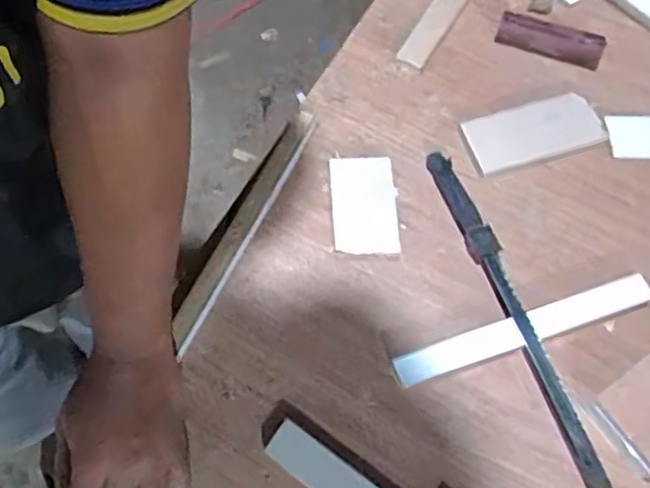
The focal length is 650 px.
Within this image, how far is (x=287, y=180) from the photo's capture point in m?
0.59

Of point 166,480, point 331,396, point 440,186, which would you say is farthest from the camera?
point 440,186

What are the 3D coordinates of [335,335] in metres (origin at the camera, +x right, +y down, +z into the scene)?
(0.007, 0.075, 0.542)

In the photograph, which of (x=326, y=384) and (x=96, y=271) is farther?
(x=326, y=384)

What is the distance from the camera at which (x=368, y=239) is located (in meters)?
0.57

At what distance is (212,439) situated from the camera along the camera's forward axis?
1.678 ft

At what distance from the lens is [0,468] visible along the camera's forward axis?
113.5cm

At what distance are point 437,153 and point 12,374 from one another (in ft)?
1.66

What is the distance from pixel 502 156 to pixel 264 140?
2.976 ft

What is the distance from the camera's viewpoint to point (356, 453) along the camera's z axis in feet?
1.66

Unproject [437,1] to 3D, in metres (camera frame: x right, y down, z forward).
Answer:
(0.112, -0.245, 0.667)

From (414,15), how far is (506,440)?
15.82 inches

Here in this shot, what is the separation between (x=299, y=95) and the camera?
1445 millimetres

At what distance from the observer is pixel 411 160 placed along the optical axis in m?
0.61

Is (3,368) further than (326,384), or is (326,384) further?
(3,368)

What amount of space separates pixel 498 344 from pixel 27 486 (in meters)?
0.97

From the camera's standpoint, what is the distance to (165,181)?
378 millimetres

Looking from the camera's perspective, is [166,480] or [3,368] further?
[3,368]

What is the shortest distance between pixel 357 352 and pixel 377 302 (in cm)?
4.6

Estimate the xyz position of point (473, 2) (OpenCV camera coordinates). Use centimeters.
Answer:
(14.8, -24.5, 67.4)

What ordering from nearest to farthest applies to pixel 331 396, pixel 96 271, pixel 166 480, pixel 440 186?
pixel 96 271 → pixel 166 480 → pixel 331 396 → pixel 440 186

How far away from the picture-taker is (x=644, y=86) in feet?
2.13

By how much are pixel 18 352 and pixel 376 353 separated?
0.40 meters
